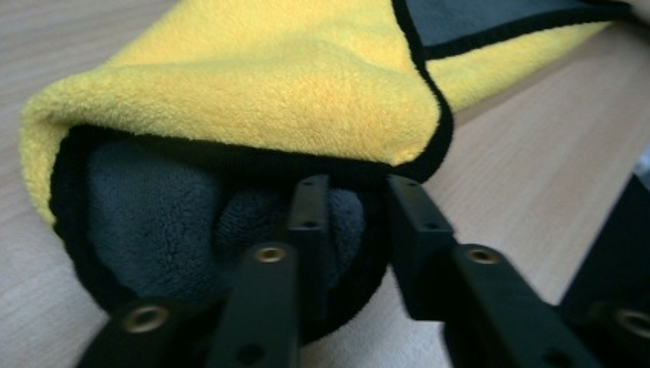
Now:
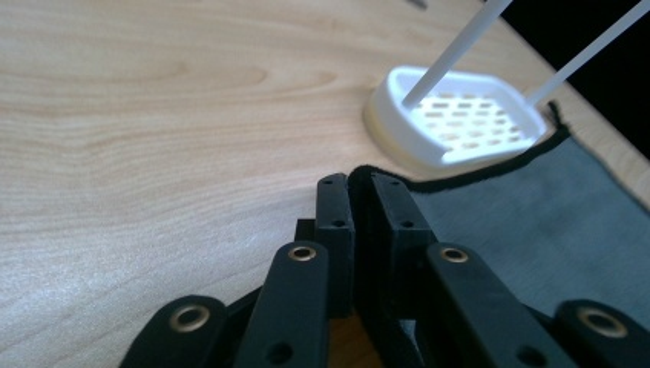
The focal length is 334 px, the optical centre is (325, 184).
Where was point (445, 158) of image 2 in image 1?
out of view
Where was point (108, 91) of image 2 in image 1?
out of view
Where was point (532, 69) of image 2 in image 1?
out of view
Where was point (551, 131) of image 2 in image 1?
out of view
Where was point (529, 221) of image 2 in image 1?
out of view
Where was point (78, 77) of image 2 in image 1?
out of view
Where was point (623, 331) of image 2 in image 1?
on the gripper
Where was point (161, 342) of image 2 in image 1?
on the gripper
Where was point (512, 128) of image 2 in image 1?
out of view
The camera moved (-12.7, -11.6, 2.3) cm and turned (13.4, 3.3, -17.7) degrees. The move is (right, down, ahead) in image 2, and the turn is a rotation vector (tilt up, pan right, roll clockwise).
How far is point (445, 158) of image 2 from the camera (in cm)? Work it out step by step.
Same point in image 1: out of view, so can't triangulate
Depth by eye: about 18.6 cm
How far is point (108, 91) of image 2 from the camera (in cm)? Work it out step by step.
Same point in image 1: out of view, so can't triangulate
Depth by eye: about 13.4 cm
